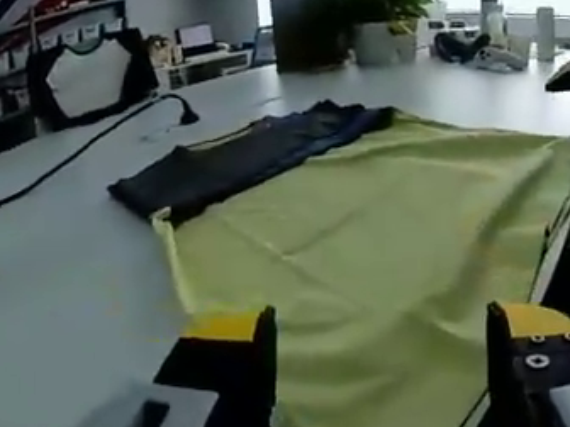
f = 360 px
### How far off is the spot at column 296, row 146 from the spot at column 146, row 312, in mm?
249

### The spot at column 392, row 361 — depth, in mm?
136

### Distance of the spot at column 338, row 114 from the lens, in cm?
46.8

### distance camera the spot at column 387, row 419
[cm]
11.5

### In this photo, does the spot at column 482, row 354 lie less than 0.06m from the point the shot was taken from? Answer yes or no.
no

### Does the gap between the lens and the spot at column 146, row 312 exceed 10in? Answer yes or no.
no

